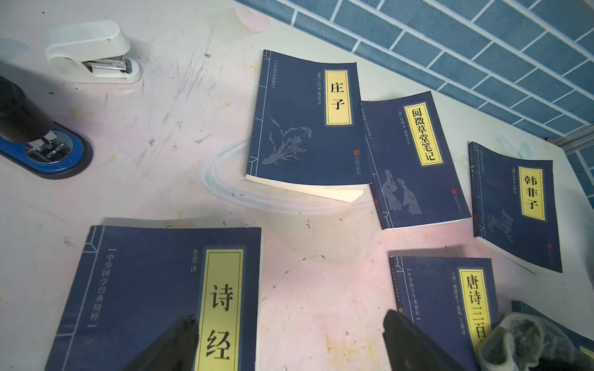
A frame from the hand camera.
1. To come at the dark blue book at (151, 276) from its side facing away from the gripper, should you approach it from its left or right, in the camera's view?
left
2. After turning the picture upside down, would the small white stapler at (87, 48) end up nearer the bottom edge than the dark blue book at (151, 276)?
yes
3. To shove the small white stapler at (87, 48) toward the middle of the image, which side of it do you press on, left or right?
left
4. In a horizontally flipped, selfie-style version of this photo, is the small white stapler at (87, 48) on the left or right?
right
